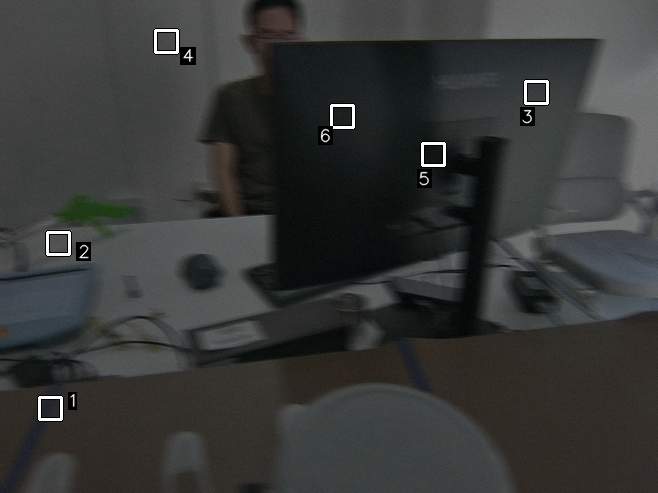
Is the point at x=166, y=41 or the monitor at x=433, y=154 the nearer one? The monitor at x=433, y=154.
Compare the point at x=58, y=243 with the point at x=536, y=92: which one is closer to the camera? The point at x=536, y=92, it seems.
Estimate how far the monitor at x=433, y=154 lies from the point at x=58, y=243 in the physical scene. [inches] Looks like 34.1 inches.
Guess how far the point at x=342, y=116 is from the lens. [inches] Its depth is about 21.8 inches.
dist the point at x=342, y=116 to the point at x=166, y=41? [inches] Best guess: 72.5 inches.
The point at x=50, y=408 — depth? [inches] About 19.5 inches from the camera.
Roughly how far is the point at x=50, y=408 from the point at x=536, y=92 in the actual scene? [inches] Straight line: 28.4 inches.
